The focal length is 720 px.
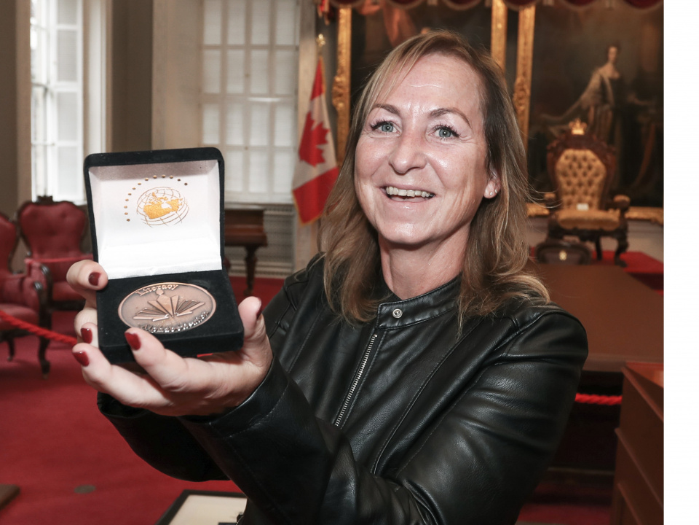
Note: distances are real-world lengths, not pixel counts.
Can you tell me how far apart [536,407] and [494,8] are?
32.3 feet

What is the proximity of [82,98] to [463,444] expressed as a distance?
8.64m

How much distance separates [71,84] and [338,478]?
872cm

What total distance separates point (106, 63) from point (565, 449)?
7541 mm

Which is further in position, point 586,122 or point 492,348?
point 586,122

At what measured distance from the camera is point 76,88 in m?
8.62

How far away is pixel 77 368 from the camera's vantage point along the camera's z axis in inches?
217

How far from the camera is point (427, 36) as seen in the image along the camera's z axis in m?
1.37

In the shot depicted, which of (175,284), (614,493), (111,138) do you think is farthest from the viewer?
(111,138)

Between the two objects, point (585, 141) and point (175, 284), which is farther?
point (585, 141)

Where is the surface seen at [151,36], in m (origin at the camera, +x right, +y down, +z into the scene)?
(-2.63, -3.00, 9.54)

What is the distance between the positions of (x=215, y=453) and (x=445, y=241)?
736 mm

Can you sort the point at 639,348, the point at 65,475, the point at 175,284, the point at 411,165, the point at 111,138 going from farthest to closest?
the point at 111,138 → the point at 65,475 → the point at 639,348 → the point at 411,165 → the point at 175,284

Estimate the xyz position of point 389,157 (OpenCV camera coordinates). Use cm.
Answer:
(8, -20, 136)

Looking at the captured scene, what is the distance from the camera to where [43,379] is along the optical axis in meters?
5.23

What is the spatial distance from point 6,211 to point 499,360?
6689 millimetres

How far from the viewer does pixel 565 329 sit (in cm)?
120

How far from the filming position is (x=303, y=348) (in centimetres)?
142

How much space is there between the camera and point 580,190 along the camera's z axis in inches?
384

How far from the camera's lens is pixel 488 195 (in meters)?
1.48

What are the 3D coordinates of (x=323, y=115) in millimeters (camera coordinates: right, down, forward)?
(-337, -1907, 9385)

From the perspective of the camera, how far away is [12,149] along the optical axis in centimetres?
682
